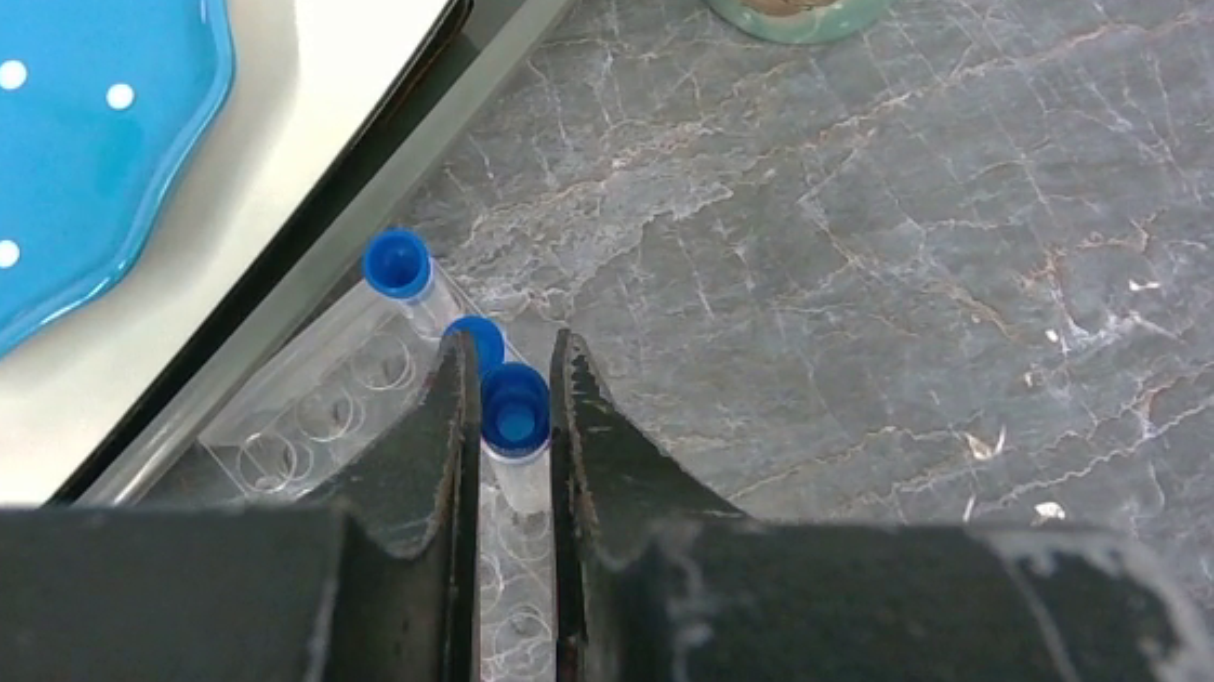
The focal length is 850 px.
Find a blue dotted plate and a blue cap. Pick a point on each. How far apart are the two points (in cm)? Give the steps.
Blue dotted plate: pixel (33, 44), depth: about 21.9 cm
Blue cap: pixel (513, 388), depth: about 13.4 cm
Gap in the image plane: about 14.8 cm
Depth gap = 21.9 - 13.4 = 8.5 cm
Distance = sqrt(gap in the image plane^2 + depth gap^2) = sqrt(14.8^2 + 8.5^2) = 17.1 cm
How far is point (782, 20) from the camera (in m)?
0.260
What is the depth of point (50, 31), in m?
0.219
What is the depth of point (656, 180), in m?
0.265
